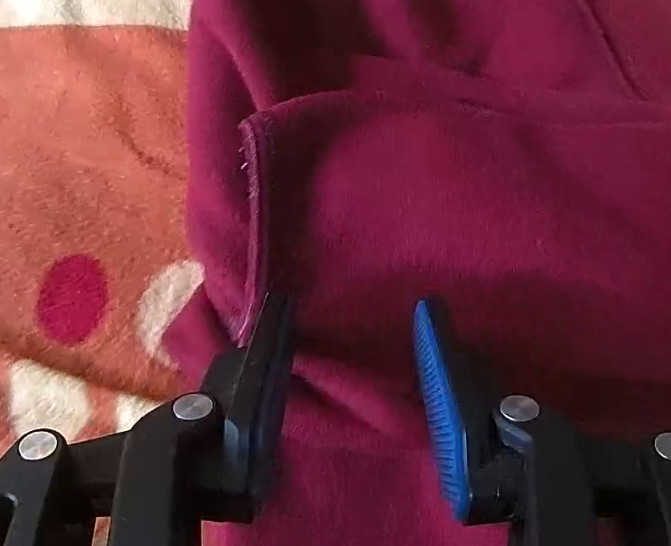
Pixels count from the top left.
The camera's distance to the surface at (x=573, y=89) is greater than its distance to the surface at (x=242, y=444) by 9.6 cm.
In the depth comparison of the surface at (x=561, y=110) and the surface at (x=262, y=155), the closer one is the surface at (x=262, y=155).
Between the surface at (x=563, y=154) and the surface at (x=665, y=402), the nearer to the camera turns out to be the surface at (x=665, y=402).
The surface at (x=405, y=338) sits 13.9 cm from the camera.
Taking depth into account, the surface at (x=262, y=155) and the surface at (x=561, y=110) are 11.1 cm apart.
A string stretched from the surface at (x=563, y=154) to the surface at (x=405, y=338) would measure 8.3 cm.
